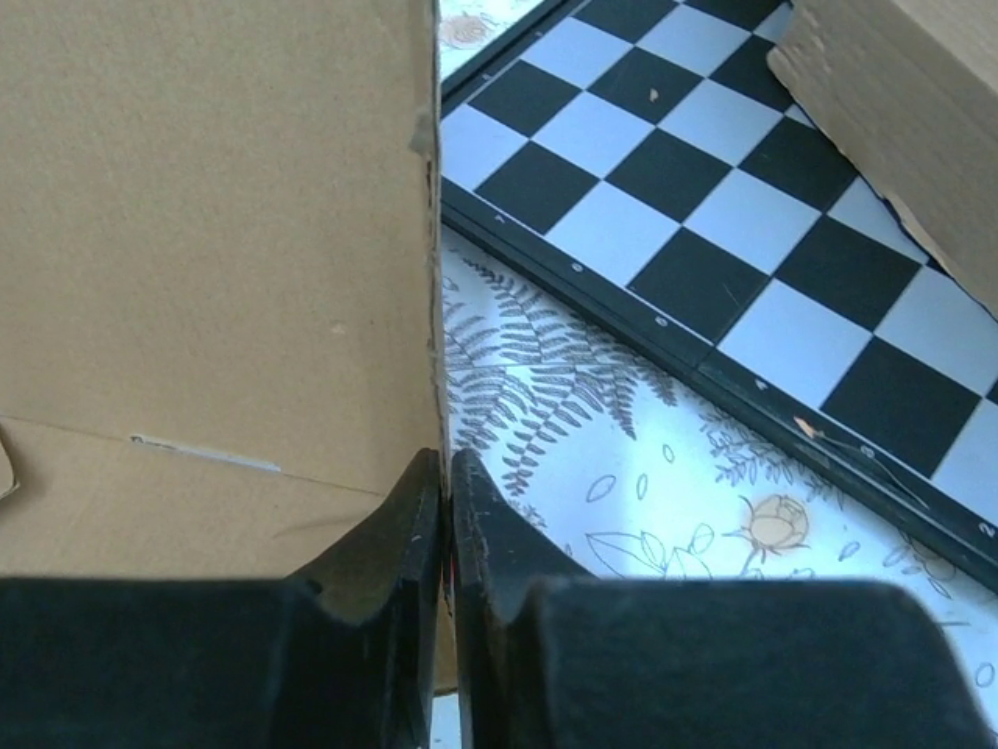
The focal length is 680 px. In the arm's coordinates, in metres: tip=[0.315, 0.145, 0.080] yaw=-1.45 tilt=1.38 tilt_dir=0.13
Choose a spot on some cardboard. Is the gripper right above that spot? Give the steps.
Cardboard: pixel (950, 89)
Where the gripper would land: (467, 540)
Error right in the picture ~ 0.155 m
Error up in the picture ~ 0.120 m
Picture right, in the arm's axes = (cos(yaw), sin(yaw)) = (cos(-1.45), sin(-1.45)) = (0.121, -0.993)
Picture up, in the arm's axes = (-sin(yaw), cos(yaw)) = (0.993, 0.121)
Move = error right * picture right + error up * picture up = 0.155 * (0.121, -0.993) + 0.120 * (0.993, 0.121) = (0.138, -0.139) m
Target = tip + move = (0.315, 0.145) + (0.138, -0.139) = (0.453, 0.006) m
Length of the move = sqrt(0.138**2 + (-0.139)**2) = 0.196 m
Lined up (within 0.02 m)? 0.196 >= 0.02, so no
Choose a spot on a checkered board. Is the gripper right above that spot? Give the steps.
Checkered board: pixel (647, 178)
Where the gripper would land: (467, 540)
Error right in the picture ~ 0.072 m
Error up in the picture ~ 0.133 m
Picture right, in the arm's axes = (cos(yaw), sin(yaw)) = (cos(-1.45), sin(-1.45)) = (0.121, -0.993)
Picture up, in the arm's axes = (-sin(yaw), cos(yaw)) = (0.993, 0.121)
Move = error right * picture right + error up * picture up = 0.072 * (0.121, -0.993) + 0.133 * (0.993, 0.121) = (0.141, -0.055) m
Target = tip + move = (0.315, 0.145) + (0.141, -0.055) = (0.456, 0.090) m
Length of the move = sqrt(0.141**2 + (-0.055)**2) = 0.151 m
Lined up (within 0.02 m)? 0.151 >= 0.02, so no
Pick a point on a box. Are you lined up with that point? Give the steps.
Box: pixel (109, 211)
Where the gripper would land: (467, 540)
Error right in the picture ~ -0.085 m
Error up in the picture ~ 0.066 m
Picture right, in the arm's axes = (cos(yaw), sin(yaw)) = (cos(-1.45), sin(-1.45)) = (0.121, -0.993)
Picture up, in the arm's axes = (-sin(yaw), cos(yaw)) = (0.993, 0.121)
Move = error right * picture right + error up * picture up = -0.085 * (0.121, -0.993) + 0.066 * (0.993, 0.121) = (0.055, 0.092) m
Target = tip + move = (0.315, 0.145) + (0.055, 0.092) = (0.370, 0.237) m
Length of the move = sqrt(0.055**2 + 0.092**2) = 0.107 m
Lined up (within 0.02 m)? 0.107 >= 0.02, so no
